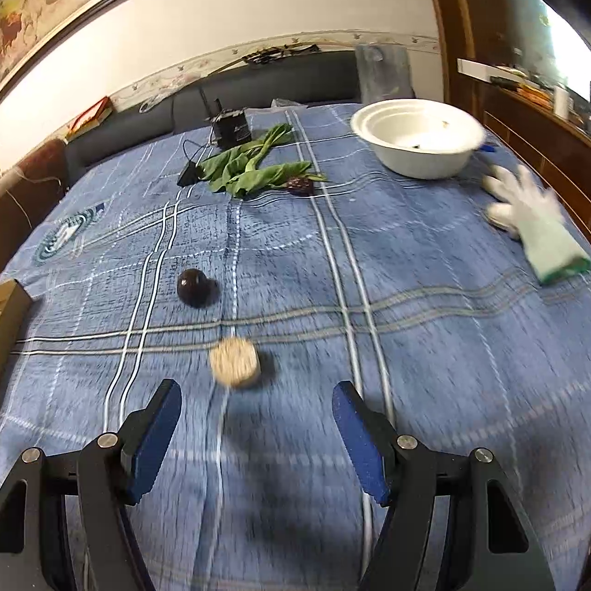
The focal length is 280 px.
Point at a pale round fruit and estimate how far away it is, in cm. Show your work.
Pixel: (234, 361)
Opposite edges: (227, 337), (242, 387)
Size in pixels = √((242 - 227)² + (387 - 337)²) = 52 px
Physical size ≈ 2.9 cm
Depth = focal length · physical size / size in pixels = 280 · 2.9 / 52 = 15.6 cm
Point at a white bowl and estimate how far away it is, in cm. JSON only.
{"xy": [416, 135], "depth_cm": 25.3}
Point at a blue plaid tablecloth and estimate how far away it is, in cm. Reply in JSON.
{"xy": [420, 338], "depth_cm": 13.9}
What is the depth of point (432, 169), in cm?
20.4
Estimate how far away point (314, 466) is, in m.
0.116
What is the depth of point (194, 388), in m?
0.157
